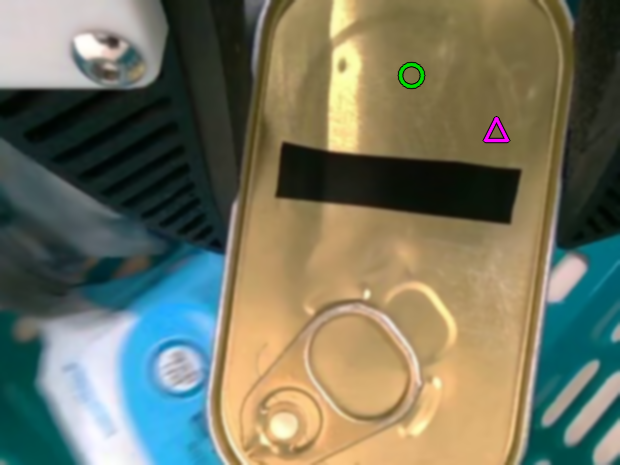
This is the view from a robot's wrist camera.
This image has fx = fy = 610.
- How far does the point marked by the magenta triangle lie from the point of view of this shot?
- approx. 112 mm
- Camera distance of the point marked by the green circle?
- approx. 113 mm
